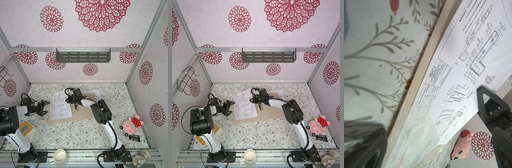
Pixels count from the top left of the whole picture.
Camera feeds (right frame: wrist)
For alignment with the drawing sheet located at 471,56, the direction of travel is right.
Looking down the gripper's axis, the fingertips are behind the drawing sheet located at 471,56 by 10.6 centimetres.
